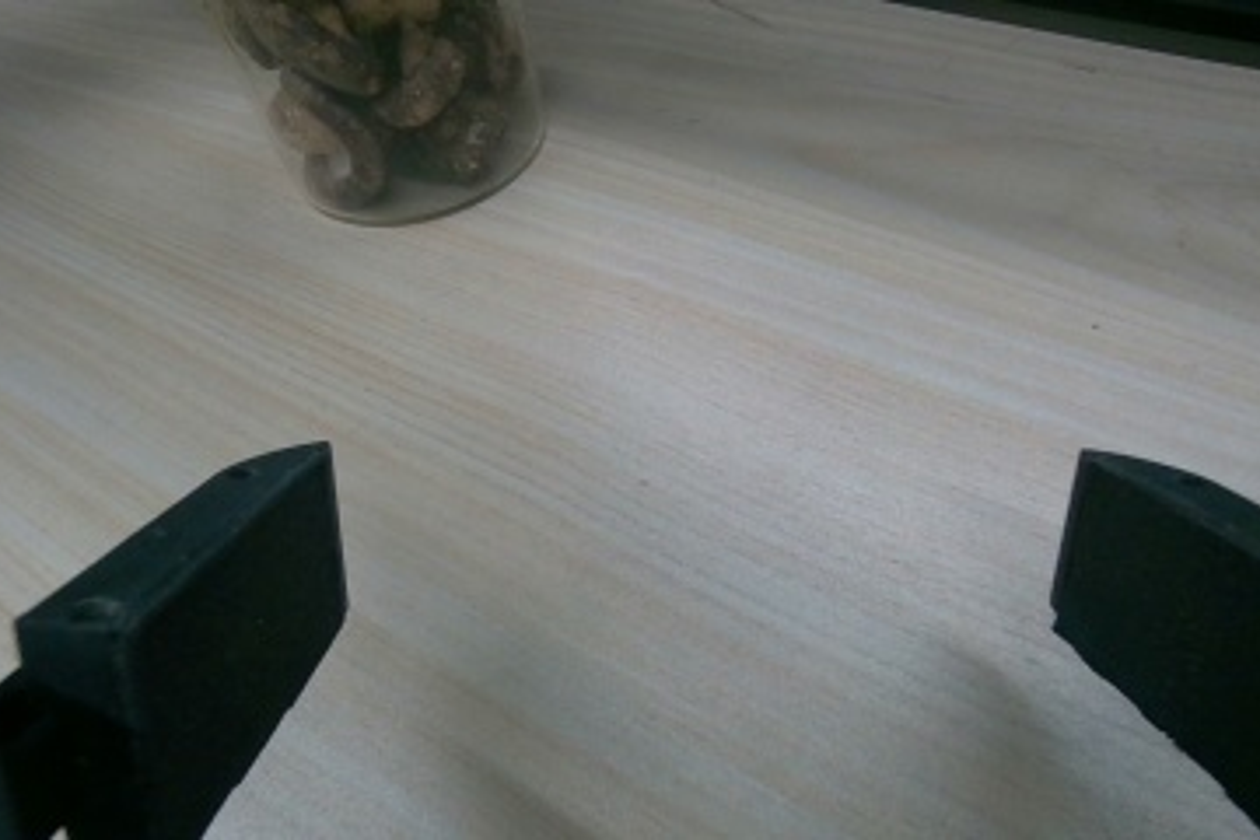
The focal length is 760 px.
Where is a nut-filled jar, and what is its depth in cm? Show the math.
Position in the image: (390, 78)
Endpoints: (264, 112), (540, 112)
Apparent span = 540 - 264 = 276 px
Real span ≈ 6.0 cm
Depth = focal length · real span / apparent span = 760 · 6.0 / 276 = 16.5 cm
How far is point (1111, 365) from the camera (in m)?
0.134
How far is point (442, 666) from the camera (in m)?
0.114
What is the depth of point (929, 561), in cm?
11.6
